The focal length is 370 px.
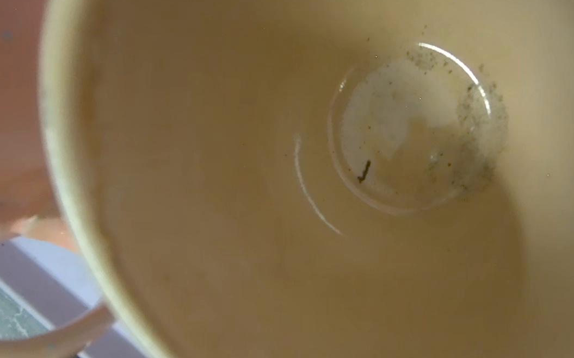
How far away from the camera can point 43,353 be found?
95mm

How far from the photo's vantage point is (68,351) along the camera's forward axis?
0.100 m

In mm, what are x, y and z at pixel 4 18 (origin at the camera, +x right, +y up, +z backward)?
(-58, 32, -98)

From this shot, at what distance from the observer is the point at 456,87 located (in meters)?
0.103

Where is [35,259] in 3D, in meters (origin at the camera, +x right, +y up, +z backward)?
(-0.110, -0.035, -0.204)

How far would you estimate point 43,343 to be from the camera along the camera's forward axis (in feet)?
0.311

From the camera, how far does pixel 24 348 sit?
0.092 meters

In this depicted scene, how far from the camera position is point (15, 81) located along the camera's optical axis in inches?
3.91

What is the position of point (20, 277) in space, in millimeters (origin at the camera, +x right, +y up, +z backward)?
(-112, -41, -198)

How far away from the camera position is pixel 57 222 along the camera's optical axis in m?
0.119

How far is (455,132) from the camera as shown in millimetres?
106

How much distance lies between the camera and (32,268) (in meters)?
0.203
